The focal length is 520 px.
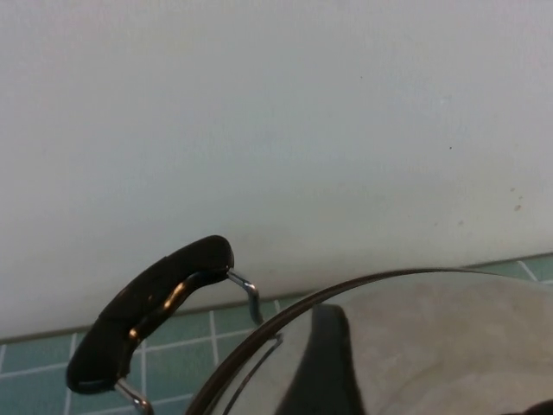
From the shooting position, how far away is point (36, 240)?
0.356m

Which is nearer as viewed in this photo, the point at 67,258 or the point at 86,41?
the point at 86,41

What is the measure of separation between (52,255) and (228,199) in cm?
13.0

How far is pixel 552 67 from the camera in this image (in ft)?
1.104

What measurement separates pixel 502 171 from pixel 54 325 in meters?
0.366

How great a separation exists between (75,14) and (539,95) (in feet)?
0.950

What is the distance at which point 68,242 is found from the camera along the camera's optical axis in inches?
14.27

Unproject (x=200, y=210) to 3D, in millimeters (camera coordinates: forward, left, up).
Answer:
(366, 51, 3)

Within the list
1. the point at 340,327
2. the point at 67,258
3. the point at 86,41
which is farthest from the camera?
the point at 67,258

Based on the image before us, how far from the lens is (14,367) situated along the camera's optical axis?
39.5 cm

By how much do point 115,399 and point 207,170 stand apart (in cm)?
17.7

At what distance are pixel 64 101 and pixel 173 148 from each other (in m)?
0.067

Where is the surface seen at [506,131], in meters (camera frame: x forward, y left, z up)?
(0.366, -0.162, 0.058)

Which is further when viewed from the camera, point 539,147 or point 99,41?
point 539,147

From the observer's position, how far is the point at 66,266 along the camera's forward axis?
1.248 ft

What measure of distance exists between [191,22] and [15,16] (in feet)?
0.281

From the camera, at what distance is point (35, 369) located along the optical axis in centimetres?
39.4

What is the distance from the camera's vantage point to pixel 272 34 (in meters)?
0.291

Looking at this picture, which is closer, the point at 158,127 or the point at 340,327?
the point at 340,327

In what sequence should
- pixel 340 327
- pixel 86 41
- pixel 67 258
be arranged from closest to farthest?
1. pixel 340 327
2. pixel 86 41
3. pixel 67 258

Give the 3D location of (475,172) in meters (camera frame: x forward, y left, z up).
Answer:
(0.387, -0.149, 0.031)

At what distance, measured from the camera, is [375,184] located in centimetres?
37.9

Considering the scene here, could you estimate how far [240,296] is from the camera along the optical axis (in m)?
0.438
